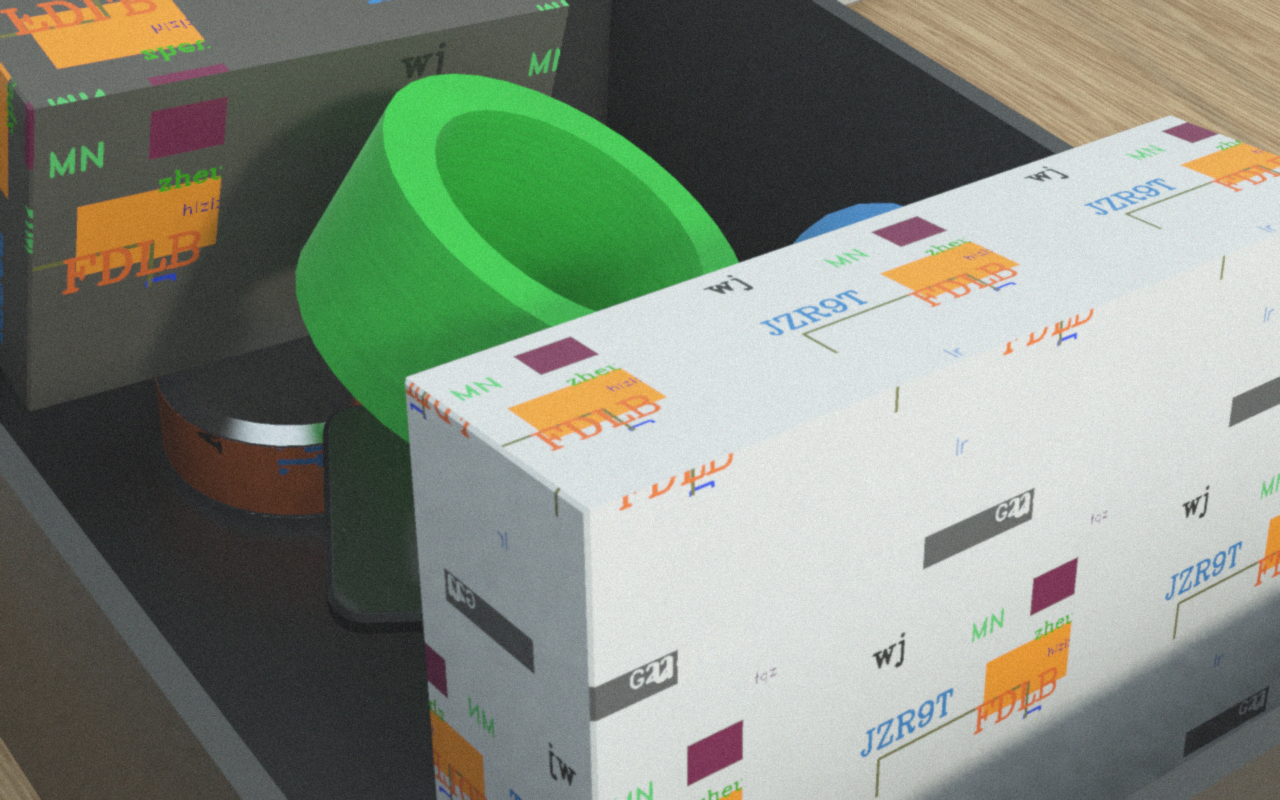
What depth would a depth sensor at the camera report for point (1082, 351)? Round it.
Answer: 42cm
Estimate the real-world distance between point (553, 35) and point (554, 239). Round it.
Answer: 6cm
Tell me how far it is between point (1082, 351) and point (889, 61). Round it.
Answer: 23cm
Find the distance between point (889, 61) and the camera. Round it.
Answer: 63cm
